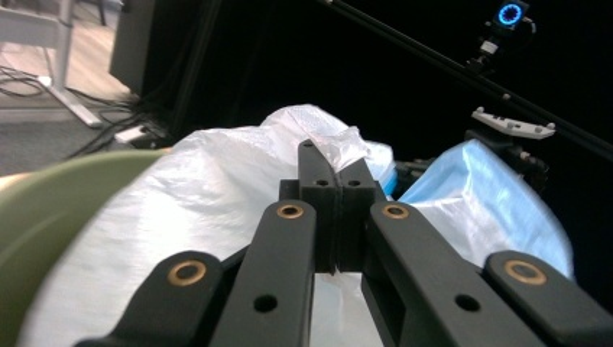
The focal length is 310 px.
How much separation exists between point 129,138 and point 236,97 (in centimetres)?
63.0

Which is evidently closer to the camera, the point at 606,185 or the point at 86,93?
the point at 606,185

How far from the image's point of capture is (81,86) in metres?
1.901

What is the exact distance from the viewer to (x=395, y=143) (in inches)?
47.21

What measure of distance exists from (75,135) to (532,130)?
182.2 centimetres

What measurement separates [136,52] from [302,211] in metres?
1.927

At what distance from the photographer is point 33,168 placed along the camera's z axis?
4.060 ft

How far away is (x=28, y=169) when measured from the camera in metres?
1.221

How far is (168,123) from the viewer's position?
1.816 meters

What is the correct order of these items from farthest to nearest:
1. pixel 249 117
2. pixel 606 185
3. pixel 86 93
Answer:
pixel 86 93
pixel 249 117
pixel 606 185

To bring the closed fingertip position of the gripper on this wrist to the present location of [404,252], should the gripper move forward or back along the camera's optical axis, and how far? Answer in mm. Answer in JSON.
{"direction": "back", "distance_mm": 44}

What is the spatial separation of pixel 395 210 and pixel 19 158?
1.652m

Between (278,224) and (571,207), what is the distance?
1.315 m

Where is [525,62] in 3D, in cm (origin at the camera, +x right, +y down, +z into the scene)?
(70.8, -35.8, 100.5)

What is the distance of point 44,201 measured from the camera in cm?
16.7

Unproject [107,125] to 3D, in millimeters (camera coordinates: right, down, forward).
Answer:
(-1074, -262, 1684)

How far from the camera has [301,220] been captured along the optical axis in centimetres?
7.4

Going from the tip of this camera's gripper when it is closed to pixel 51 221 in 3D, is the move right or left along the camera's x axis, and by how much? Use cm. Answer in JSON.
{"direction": "left", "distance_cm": 14.9}

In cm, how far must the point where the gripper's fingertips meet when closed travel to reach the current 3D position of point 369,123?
116.8

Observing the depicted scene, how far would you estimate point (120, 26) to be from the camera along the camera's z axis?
1725mm

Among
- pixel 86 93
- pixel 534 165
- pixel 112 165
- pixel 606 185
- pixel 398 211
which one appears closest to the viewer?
pixel 398 211

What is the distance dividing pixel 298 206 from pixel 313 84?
1311mm

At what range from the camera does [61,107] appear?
5.350 feet

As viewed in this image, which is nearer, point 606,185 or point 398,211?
point 398,211

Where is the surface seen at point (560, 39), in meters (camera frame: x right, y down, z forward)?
(0.779, -0.411, 0.955)

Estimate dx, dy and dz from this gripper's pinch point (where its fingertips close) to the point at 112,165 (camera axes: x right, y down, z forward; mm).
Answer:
(-130, 0, 94)
